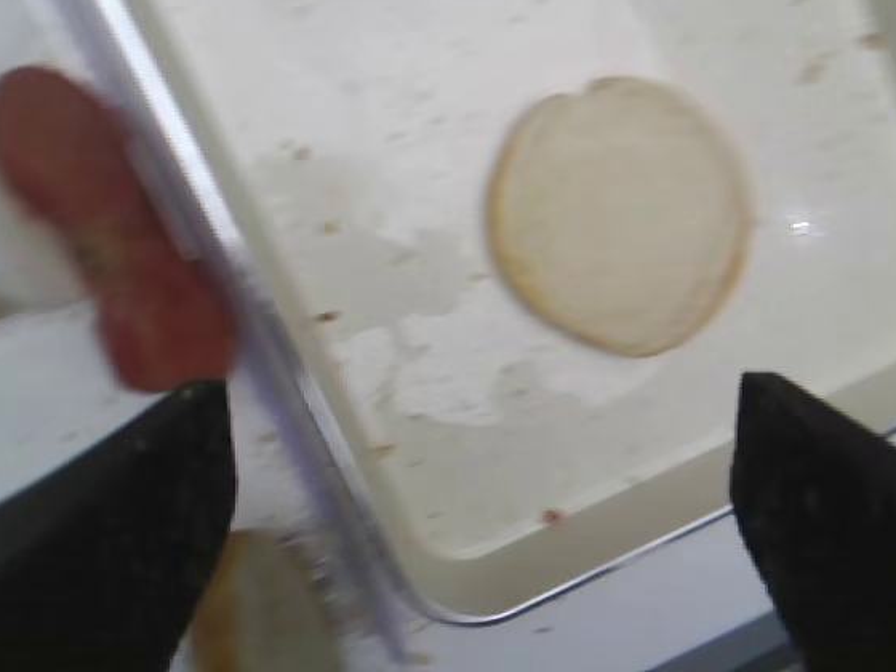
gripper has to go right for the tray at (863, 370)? Yes.
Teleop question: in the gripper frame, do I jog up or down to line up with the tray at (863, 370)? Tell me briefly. It's down.
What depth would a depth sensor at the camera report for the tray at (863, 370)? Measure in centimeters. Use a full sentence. Seen from the camera, the tray at (863, 370) lies at a depth of 29.7 centimeters.
